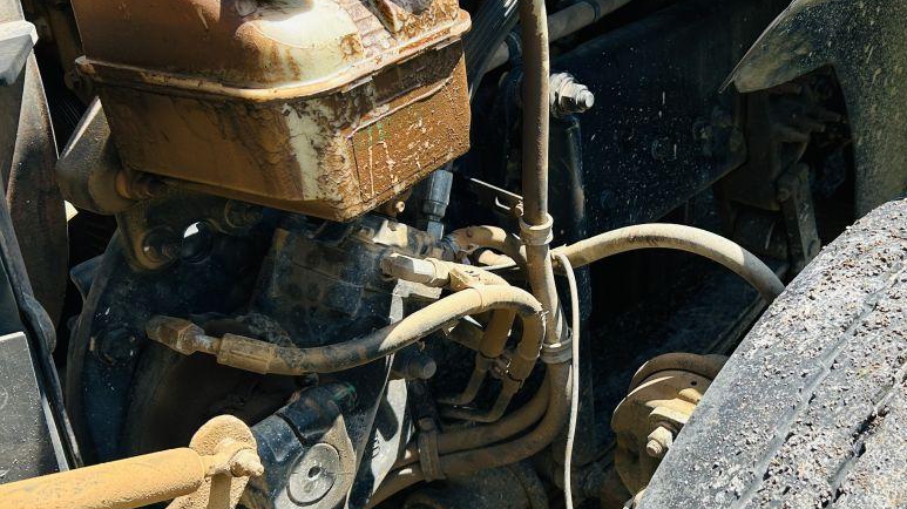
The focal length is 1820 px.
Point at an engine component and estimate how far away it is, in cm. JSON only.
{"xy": [285, 49], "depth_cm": 111.3}
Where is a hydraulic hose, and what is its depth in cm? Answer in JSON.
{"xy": [532, 73], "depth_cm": 134.0}
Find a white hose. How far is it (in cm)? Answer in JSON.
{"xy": [574, 431], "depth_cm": 148.7}
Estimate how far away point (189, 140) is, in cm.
116.1
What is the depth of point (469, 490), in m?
1.51
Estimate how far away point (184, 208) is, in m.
1.26
